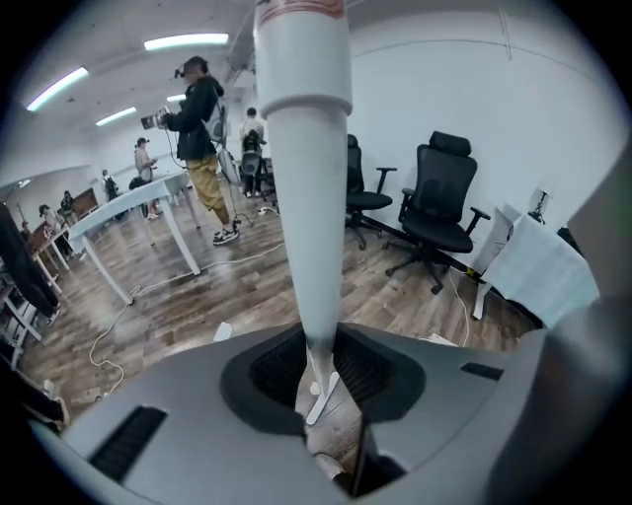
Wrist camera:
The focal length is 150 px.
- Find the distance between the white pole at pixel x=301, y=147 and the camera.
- 43 mm
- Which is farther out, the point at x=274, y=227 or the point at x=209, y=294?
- The point at x=274, y=227
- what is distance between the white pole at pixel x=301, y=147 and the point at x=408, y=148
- 1713 mm
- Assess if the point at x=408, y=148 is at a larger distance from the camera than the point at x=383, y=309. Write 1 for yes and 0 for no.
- 1
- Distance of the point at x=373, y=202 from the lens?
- 1194 mm
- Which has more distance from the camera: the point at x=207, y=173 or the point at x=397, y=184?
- The point at x=397, y=184
